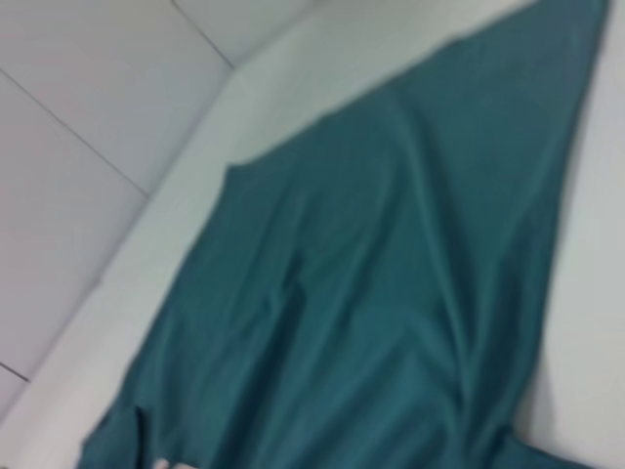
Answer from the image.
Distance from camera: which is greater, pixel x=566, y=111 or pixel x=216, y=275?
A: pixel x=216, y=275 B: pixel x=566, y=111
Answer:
A
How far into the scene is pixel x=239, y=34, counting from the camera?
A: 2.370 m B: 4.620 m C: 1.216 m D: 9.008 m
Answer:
C
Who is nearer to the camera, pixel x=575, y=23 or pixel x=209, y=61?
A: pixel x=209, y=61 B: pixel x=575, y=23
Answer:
B
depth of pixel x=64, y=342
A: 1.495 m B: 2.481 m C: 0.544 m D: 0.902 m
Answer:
D
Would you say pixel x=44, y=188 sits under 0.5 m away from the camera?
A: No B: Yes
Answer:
A
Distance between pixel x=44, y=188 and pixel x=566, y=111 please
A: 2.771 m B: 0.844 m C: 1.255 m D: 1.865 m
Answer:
B
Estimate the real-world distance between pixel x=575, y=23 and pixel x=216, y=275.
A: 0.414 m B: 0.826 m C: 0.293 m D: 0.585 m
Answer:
A
